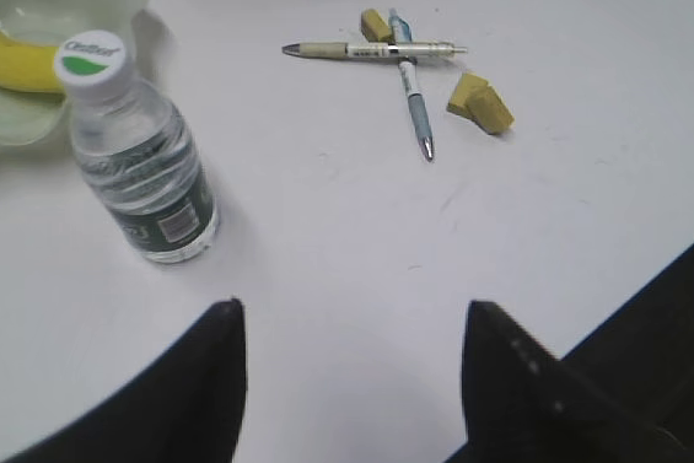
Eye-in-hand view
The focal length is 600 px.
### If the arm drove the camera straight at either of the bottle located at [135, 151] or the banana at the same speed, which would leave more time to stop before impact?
the banana

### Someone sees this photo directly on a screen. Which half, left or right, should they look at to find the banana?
left

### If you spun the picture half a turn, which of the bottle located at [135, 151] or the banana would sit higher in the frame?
the bottle

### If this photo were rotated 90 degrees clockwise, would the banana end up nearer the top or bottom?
top

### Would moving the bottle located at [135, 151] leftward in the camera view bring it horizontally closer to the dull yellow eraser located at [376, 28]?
no

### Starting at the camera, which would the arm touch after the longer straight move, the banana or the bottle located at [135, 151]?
the banana

